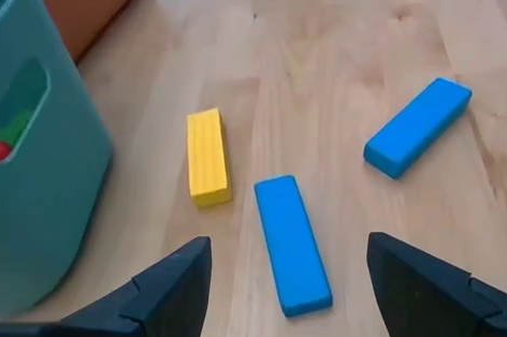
[request] Would moving the blue block at x=404, y=138 rightward in the camera view bring it horizontally closer to the yellow bar block at x=208, y=165? Format: JSON
[reply] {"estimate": "no"}
[request] From the camera's view, can you rule out the blue block at x=404, y=138 being to the left of the yellow bar block at x=208, y=165? Format: JSON
[reply] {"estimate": "yes"}
